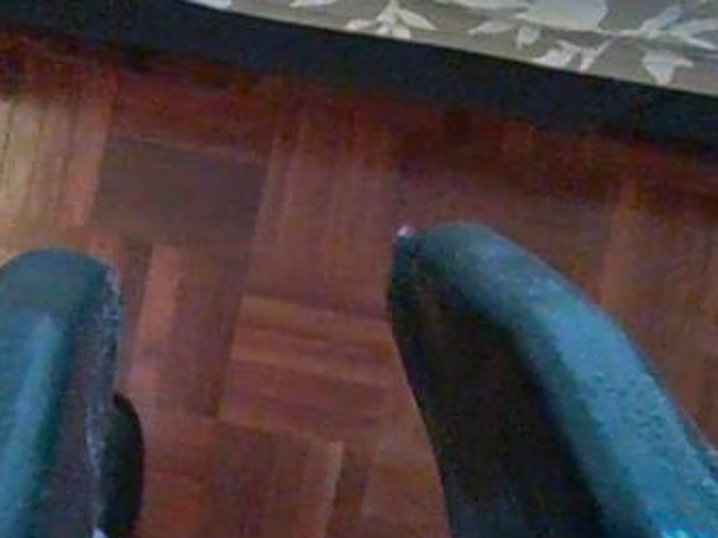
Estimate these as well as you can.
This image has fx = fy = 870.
The distance from the camera to the spot at pixel (97, 223) is 64 cm.
From the spot at pixel (256, 348) to the spot at pixel (359, 384) it is 8 cm.
Along the camera's viewing axis, the spot at pixel (689, 386) is 72 cm out.
The spot at pixel (359, 384) has a depth from the camera of 67 cm.
The distance from the camera to the spot at pixel (52, 457) comes out to 6 cm.
As far as I can tell, the spot at pixel (151, 389) is 65 cm from the camera.
Along the camera's viewing axis, the spot at pixel (256, 348) is 66 cm out.
